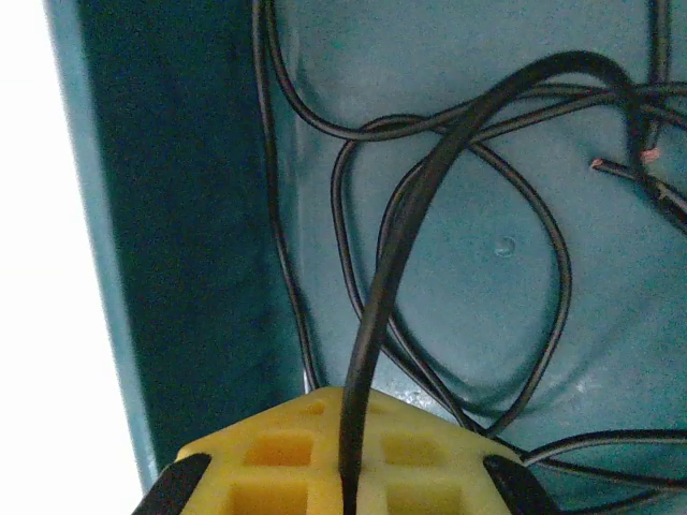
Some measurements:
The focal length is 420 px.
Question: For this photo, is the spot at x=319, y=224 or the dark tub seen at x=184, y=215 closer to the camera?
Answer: the dark tub seen at x=184, y=215

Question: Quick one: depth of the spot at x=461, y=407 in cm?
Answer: 14.1 cm

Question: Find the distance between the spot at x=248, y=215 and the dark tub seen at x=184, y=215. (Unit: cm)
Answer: 2.6 cm

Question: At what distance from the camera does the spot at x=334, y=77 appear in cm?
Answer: 11.7 cm

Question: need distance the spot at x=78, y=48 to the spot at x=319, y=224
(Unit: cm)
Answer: 7.7 cm

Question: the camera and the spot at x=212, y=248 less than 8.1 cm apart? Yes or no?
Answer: no

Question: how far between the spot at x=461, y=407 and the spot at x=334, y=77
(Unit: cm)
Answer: 11.2 cm

